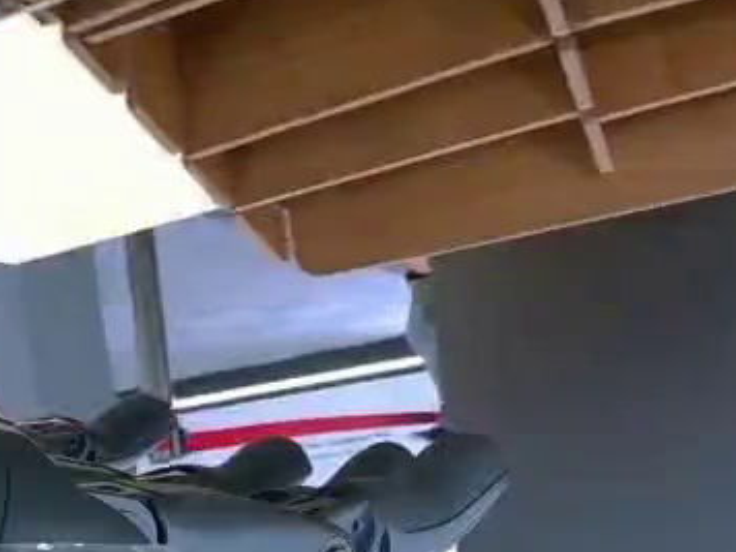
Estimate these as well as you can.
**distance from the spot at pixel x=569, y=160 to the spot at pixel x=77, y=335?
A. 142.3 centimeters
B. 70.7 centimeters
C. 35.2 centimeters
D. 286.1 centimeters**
A. 142.3 centimeters

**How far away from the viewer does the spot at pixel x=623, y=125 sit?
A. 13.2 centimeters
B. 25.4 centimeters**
B. 25.4 centimeters

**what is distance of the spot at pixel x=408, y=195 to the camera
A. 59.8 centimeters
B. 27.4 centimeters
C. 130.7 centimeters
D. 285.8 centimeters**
B. 27.4 centimeters

